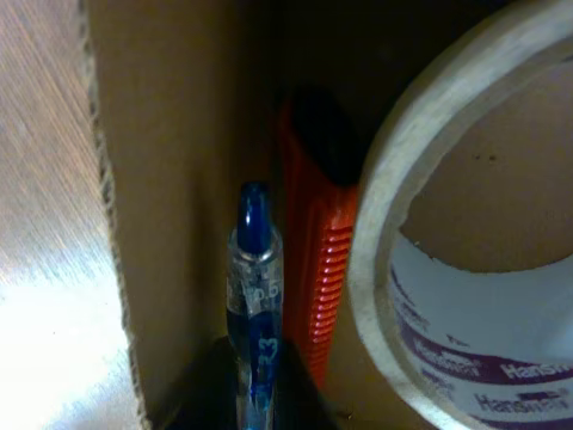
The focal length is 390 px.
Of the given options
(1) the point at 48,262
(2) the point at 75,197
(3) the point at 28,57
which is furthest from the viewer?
(1) the point at 48,262

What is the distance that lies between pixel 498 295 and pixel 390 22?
10.0cm

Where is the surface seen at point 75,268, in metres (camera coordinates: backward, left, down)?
(-0.187, 0.106, 0.027)

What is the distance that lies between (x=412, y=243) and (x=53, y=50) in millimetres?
156

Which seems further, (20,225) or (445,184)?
(20,225)

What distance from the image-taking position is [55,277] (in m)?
0.192

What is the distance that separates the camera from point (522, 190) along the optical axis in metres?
0.134

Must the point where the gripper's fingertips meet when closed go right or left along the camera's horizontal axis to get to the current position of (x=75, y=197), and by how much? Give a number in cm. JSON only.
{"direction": "left", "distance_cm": 8.8}

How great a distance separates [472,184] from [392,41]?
0.180 feet

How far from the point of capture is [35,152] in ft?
0.533

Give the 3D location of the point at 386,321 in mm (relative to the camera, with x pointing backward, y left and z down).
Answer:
(-89, -22, 24)

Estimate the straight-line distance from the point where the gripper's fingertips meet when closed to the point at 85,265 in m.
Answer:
0.130

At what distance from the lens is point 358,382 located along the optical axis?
0.180m

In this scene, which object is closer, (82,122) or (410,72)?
(410,72)

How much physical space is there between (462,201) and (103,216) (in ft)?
0.485

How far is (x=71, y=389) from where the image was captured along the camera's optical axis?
23.2 centimetres

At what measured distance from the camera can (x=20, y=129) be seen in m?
0.159

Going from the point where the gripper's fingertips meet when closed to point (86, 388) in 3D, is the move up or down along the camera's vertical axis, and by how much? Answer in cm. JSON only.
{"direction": "down", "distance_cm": 7.2}

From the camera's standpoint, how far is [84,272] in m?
0.187

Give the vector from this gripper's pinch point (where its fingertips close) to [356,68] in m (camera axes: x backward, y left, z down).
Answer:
(-0.031, -0.030, -0.081)

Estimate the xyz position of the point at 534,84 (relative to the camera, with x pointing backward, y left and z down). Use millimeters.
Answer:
(-121, -74, -39)

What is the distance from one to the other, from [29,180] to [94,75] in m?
0.065

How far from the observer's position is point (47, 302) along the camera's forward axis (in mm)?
202

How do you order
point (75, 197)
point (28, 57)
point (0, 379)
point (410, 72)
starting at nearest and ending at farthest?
point (410, 72) < point (28, 57) < point (75, 197) < point (0, 379)

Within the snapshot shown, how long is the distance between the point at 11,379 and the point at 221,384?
25.3 centimetres

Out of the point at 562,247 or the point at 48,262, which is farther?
the point at 48,262

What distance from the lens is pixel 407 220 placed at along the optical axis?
14.5 centimetres
